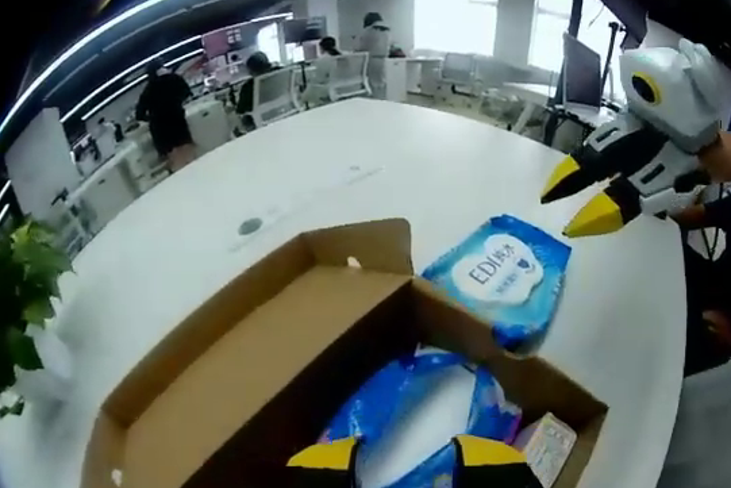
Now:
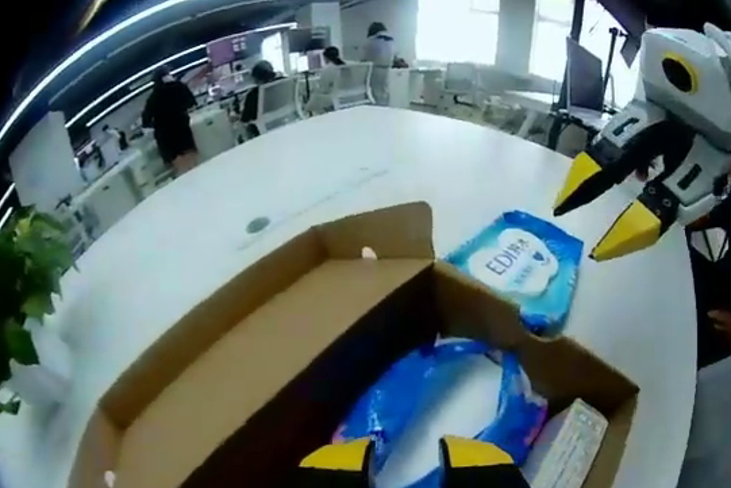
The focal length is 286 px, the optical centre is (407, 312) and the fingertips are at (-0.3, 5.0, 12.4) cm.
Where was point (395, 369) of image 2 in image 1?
[375, 378]
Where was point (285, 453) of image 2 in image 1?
[274, 453]
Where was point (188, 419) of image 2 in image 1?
[189, 421]
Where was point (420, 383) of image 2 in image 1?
[398, 393]
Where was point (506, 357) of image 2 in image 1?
[479, 370]
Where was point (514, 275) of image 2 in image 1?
[496, 283]
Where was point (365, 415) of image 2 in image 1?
[346, 421]
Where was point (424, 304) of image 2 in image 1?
[404, 317]
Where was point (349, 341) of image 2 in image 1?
[334, 351]
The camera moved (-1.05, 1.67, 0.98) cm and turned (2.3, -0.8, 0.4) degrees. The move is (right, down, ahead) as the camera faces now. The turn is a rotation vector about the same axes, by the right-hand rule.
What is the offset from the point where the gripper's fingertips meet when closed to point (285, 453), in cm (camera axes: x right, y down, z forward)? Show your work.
In image 1: (274, 453)
Lens distortion: too large to triangulate
Estimated depth ≈ 14.0 cm
Right of the camera ≈ -7.1 cm
Down from the camera ≈ 8.1 cm
From the fingertips = (right, down, depth) - fingertips = (-7.1, 8.1, 14.0) - (-0.3, 5.0, 12.4) = (-6.8, 3.1, 1.6) cm
Would the fingertips close on that exact spot? no
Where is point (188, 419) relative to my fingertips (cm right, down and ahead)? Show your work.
In image 1: (189, 421)
Lens distortion: too large to triangulate
Estimated depth ≈ 13.2 cm
Right of the camera ≈ -13.9 cm
Down from the camera ≈ 6.8 cm
From the fingertips = (right, down, depth) - fingertips = (-13.9, 6.8, 13.2) - (-0.3, 5.0, 12.4) = (-13.6, 1.8, 0.8) cm
Would the fingertips close on that exact spot? no
